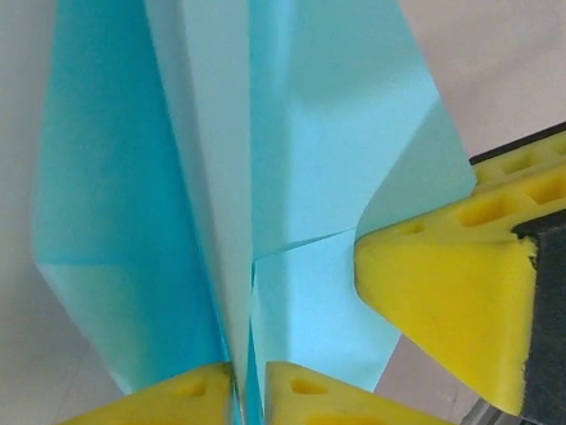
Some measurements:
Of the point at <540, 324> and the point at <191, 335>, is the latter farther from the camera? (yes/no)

yes

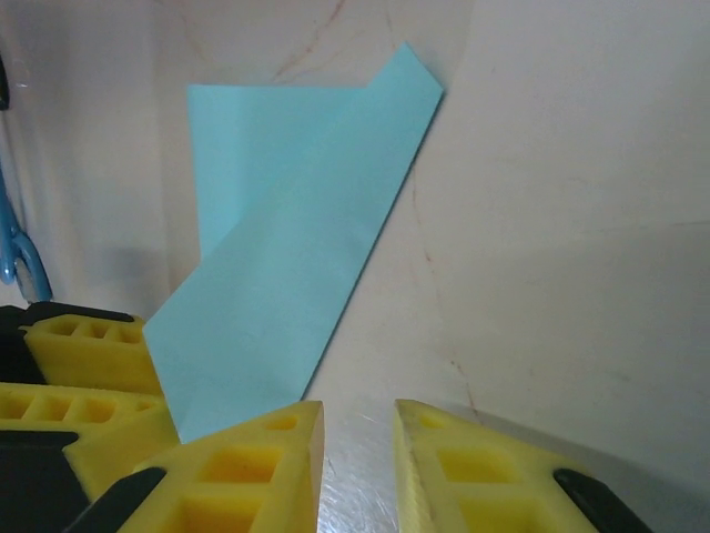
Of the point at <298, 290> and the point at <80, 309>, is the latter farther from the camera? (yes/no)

yes

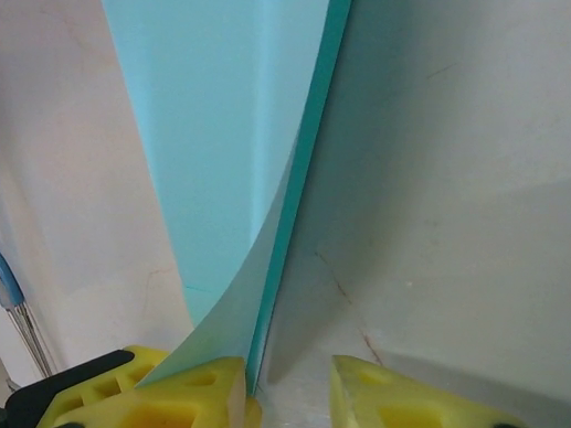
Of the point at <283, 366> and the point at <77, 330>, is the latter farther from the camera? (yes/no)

yes

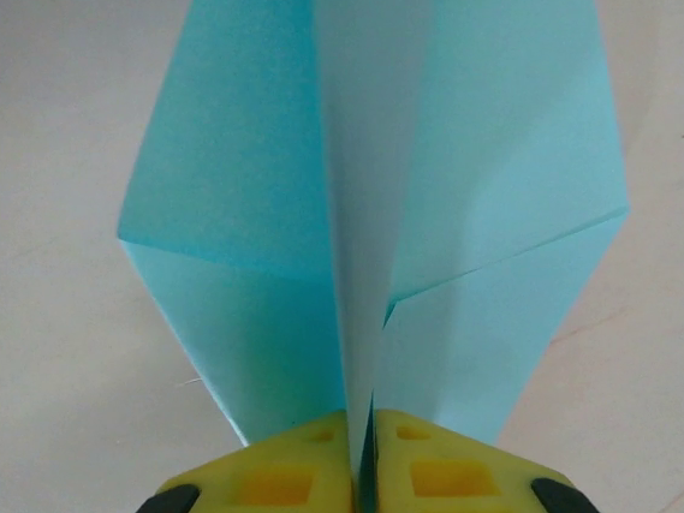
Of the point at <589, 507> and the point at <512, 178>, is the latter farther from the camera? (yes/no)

yes

